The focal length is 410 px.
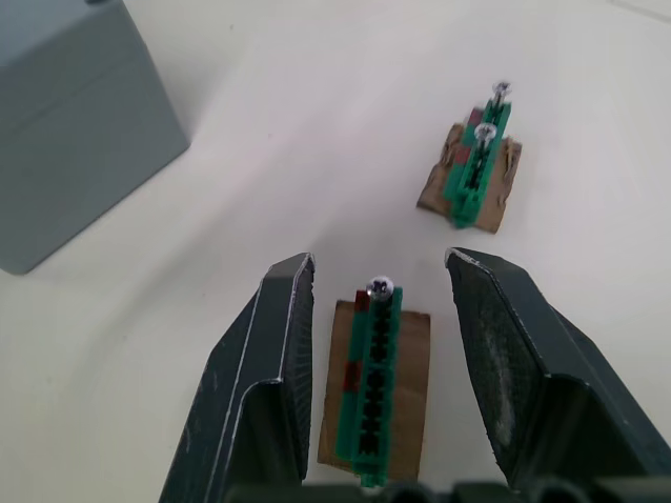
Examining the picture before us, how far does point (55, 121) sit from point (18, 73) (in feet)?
0.05

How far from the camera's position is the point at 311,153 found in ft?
0.45

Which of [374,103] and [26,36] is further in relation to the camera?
[374,103]

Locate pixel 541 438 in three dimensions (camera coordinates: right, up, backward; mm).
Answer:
(32, -29, -63)

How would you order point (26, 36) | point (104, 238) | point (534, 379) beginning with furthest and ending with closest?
point (104, 238), point (26, 36), point (534, 379)

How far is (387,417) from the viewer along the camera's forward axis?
8.8cm

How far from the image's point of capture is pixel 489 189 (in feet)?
0.41

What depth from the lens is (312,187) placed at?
0.13 m

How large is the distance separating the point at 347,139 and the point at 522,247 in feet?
0.21

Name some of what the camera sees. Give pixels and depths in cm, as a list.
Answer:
- green strip (374, 391): 9.1 cm

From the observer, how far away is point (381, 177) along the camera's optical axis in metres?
0.13

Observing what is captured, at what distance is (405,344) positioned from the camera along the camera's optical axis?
0.10 meters

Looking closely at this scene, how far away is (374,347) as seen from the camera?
0.09 metres

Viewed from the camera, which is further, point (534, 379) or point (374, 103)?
point (374, 103)

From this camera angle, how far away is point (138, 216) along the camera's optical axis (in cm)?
12.8

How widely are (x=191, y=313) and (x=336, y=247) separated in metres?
0.04

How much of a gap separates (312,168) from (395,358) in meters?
0.07

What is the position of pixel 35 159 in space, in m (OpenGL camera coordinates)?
(-0.079, 0.024, -0.107)
